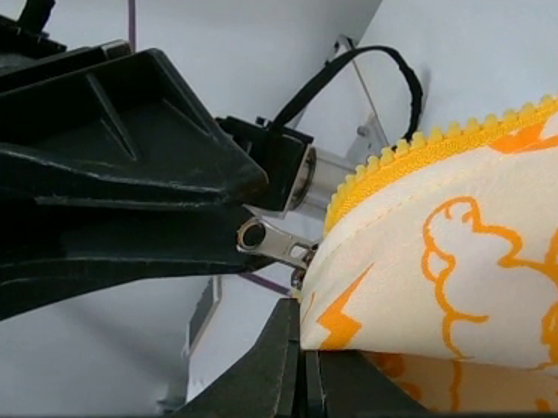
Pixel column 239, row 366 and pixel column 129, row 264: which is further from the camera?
pixel column 129, row 264
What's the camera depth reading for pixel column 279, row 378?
about 92 mm
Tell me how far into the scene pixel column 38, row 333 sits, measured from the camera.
about 1131 mm
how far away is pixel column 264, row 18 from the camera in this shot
about 834 mm
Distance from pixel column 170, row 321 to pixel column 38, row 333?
about 246 mm
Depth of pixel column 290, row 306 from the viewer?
about 137 mm
